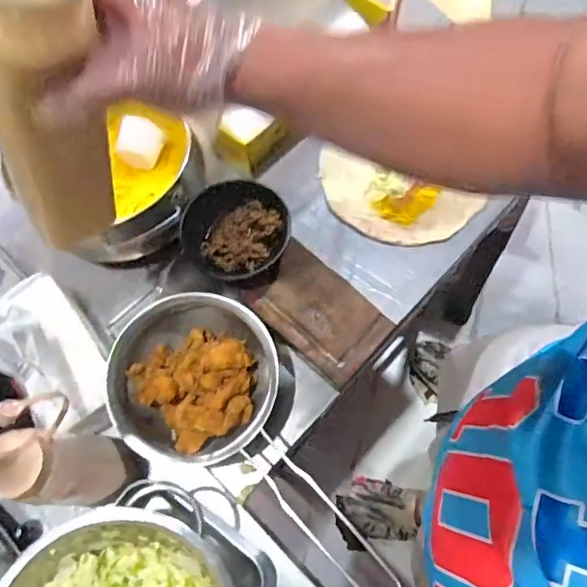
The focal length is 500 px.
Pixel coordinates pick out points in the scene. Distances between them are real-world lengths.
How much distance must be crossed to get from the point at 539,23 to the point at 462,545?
0.365m

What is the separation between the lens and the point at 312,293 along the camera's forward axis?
688mm

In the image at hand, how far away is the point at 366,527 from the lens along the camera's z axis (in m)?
1.291

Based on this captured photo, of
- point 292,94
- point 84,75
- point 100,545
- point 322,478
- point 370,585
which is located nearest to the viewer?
point 84,75

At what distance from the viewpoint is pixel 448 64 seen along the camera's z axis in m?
0.371

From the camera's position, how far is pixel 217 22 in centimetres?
33.5

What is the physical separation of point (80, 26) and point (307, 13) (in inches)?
28.08

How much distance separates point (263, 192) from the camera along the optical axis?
2.261 feet

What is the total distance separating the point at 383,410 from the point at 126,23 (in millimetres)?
1312

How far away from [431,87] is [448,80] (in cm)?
1.3

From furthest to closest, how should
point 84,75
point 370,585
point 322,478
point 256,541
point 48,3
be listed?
point 322,478 > point 370,585 > point 256,541 > point 84,75 > point 48,3

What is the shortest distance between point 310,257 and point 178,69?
0.409m

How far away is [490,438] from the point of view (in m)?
0.346

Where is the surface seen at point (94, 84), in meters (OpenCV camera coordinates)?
(-0.122, -0.129, 0.307)

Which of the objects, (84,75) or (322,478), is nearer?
(84,75)

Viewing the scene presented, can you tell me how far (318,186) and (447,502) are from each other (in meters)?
0.481

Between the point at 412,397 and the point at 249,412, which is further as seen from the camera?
the point at 412,397

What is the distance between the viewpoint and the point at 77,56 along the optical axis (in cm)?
29.2

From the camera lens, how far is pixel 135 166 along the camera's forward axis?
729 millimetres

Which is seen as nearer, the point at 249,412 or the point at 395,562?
the point at 249,412

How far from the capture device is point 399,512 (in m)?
1.274

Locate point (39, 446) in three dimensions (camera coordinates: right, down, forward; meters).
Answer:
(-0.227, 0.137, 0.448)

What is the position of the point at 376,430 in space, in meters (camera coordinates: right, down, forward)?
(0.242, 0.398, 1.455)
